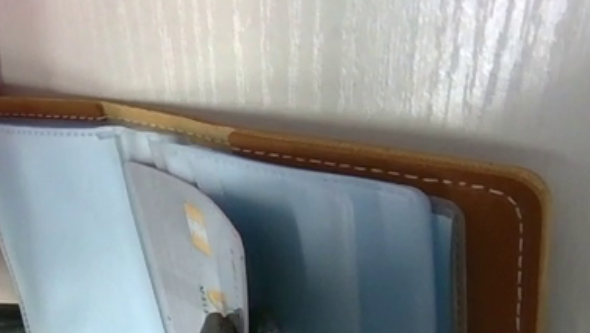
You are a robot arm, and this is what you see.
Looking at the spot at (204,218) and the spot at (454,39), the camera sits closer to the spot at (454,39).
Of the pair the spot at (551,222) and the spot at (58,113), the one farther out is the spot at (58,113).
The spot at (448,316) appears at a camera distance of 0.118 m.
